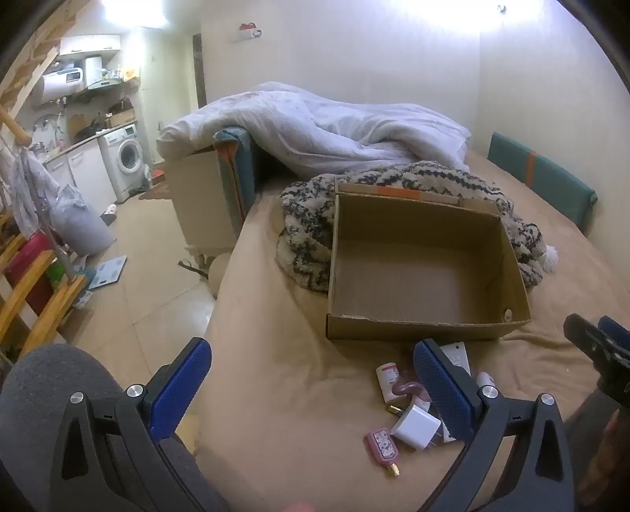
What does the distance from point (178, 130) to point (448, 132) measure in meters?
1.199

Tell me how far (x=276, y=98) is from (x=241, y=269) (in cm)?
74.6

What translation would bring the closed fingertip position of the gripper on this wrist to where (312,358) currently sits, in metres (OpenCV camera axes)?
(0.001, 0.082, 0.168)

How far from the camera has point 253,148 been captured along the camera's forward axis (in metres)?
0.578

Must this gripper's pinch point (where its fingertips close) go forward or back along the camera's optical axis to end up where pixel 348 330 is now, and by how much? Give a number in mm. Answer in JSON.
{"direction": "forward", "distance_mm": 149}

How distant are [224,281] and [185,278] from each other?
0.822 metres

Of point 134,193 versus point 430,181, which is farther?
point 134,193

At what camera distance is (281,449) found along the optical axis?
209 mm

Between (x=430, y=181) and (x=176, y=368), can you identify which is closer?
(x=176, y=368)

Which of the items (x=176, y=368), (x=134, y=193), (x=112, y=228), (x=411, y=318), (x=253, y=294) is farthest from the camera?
(x=134, y=193)

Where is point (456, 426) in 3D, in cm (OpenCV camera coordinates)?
(5.0, 5.6, 6.0)

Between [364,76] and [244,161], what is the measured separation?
4.549 feet

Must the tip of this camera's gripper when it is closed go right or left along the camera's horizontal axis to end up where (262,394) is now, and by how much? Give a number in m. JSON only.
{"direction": "left", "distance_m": 0.059}

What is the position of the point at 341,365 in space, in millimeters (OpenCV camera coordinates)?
(37, 124, 291)

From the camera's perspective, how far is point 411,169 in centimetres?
57.9

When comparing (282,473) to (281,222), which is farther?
(281,222)

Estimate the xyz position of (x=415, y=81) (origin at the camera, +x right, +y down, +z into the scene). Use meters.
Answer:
(0.745, -1.345, 1.244)

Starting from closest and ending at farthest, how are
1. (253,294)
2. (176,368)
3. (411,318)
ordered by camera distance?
(176,368) < (411,318) < (253,294)

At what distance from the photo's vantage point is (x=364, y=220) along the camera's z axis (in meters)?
0.371

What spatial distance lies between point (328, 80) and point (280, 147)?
124.4cm

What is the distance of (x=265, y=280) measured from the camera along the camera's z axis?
41.1 centimetres

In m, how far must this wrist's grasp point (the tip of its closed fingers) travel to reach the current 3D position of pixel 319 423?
0.175

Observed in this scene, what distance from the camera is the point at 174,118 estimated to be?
8.353 feet

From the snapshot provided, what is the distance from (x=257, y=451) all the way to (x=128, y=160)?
122.22 inches

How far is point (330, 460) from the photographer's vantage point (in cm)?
19.9

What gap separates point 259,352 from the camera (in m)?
0.306

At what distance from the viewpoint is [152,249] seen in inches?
50.82
